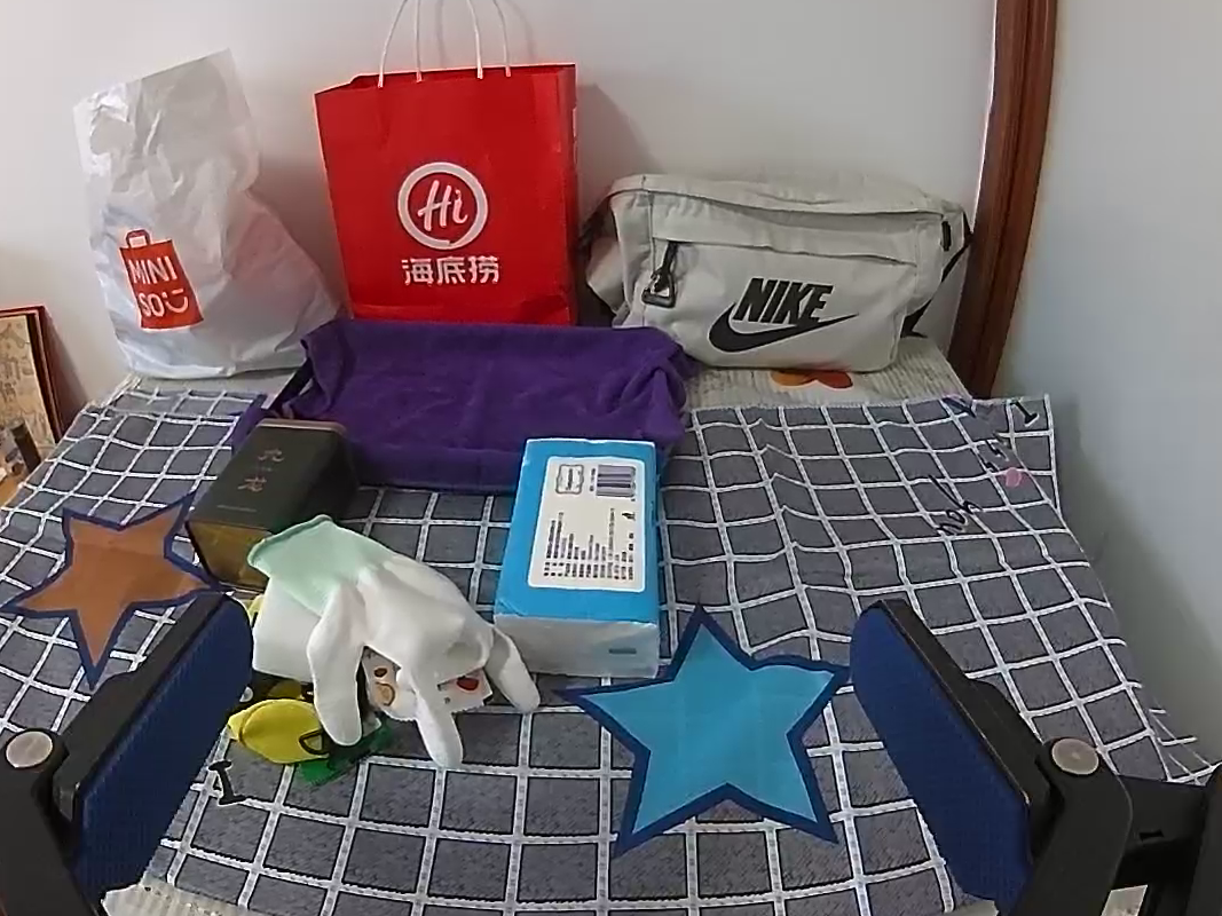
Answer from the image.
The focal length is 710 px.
which is longer irl, the blue tissue pack or the grey Nike bag at column 757, row 273
the grey Nike bag
Relative to the white Miniso bag at column 204, row 283, is the blue paper star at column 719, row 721 closer to or farther from the camera?
closer
Direction check: does moving the blue paper star to the white Miniso bag at column 204, row 283 mean going left or right in the image?
left
When the white Miniso bag at column 204, row 283 is the comparison point, does the blue tissue pack sit farther from the camera or closer to it?
closer
To get to the blue paper star, what vertical direction in the photo does the white Miniso bag at column 204, row 283 need to move in?
down
The white Miniso bag at column 204, row 283: which way does the grey Nike bag at column 757, row 273 have to move to get there, right or left?
left
The blue paper star is the target. Does the grey Nike bag at column 757, row 273 need to go farther from the camera or closer to it to reach it? Answer with one word.
closer
